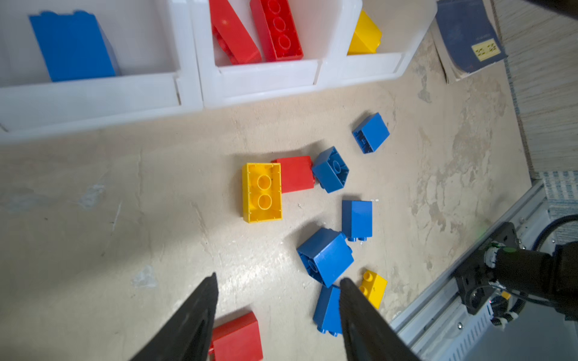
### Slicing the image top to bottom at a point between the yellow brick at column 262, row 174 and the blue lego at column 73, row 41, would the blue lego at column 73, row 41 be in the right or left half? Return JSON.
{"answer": "left"}

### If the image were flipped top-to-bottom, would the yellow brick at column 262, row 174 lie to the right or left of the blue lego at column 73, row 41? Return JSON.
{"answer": "right"}

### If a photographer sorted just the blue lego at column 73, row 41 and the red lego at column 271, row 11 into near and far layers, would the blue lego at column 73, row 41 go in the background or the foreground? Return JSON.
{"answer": "the foreground"}

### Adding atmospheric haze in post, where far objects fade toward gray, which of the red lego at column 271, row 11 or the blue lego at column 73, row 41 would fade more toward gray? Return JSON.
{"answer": "the red lego"}

